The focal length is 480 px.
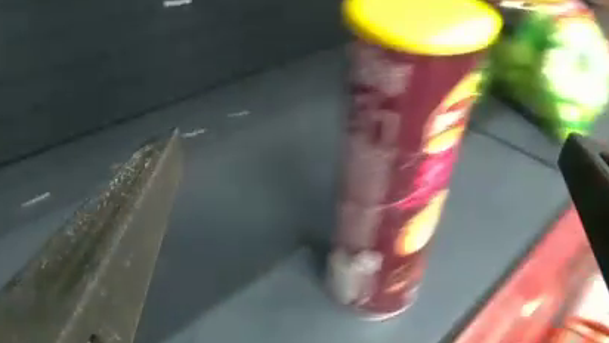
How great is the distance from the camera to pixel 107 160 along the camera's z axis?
16.44 inches

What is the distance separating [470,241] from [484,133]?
0.172m

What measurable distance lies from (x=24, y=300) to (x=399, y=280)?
25.9 centimetres

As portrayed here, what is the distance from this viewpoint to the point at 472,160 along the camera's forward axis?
47.5cm

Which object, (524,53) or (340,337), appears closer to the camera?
(340,337)

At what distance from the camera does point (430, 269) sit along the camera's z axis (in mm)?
359

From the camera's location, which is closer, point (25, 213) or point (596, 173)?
point (596, 173)

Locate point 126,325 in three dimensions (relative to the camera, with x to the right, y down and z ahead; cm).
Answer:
(-3.3, 2.9, 9.2)

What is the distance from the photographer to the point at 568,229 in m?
0.429

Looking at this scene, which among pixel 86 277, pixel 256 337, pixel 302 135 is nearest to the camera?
pixel 86 277

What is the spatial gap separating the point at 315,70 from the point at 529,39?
0.826 ft

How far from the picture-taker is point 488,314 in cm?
34.5

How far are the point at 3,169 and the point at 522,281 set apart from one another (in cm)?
42.5

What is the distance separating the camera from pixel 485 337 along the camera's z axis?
345 millimetres

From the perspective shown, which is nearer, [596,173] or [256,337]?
[596,173]

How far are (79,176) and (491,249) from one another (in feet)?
1.107

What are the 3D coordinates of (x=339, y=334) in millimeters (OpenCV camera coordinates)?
(23, 106, 310)

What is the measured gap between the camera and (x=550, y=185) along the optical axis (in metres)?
0.457

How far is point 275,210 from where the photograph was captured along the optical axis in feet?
1.283

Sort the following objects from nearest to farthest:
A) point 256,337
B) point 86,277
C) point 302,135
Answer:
1. point 86,277
2. point 256,337
3. point 302,135

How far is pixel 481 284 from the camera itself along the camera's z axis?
0.352 metres

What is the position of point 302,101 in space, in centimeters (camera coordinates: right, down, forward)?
(-0.2, -7.3, 51.2)

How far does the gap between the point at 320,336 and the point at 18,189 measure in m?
0.256
